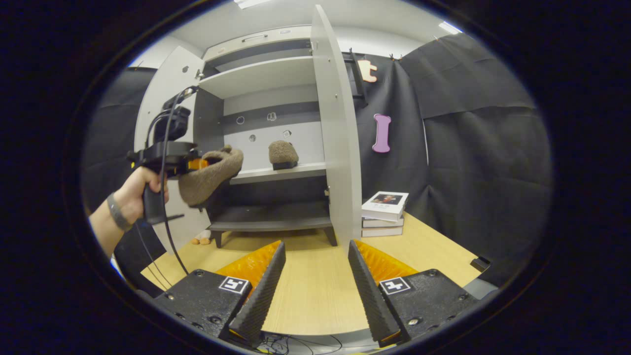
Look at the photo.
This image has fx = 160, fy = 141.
Query: What's the distance to the counter at x=316, y=291 from the camera position, in mm? Answer in a sentence.
Result: From where the picture was taken, the counter at x=316, y=291 is about 302 mm away.
Query: Depth reading at the point at x=292, y=219, in mm? Answer in a sentence.
Result: The distance from the camera to the point at x=292, y=219 is 507 mm.
Query: From this vantage point, how far off is the point at x=297, y=70, in mm? Answer in a sentence.
Result: Seen from the camera, the point at x=297, y=70 lies at a depth of 488 mm.
Query: Tell me the distance from the camera to the point at x=441, y=125. (in mm) Answer in a sentence.
Result: Looking through the camera, the point at x=441, y=125 is about 713 mm away.
Query: Camera-to-point at x=445, y=131 range, in mm? Answer in a sentence.
Result: The picture puts the point at x=445, y=131 at a depth of 698 mm.
Query: What's the range from the camera to the point at x=197, y=257, in mm? Answer in a sentence.
Result: The distance between the camera and the point at x=197, y=257 comes out to 408 mm.
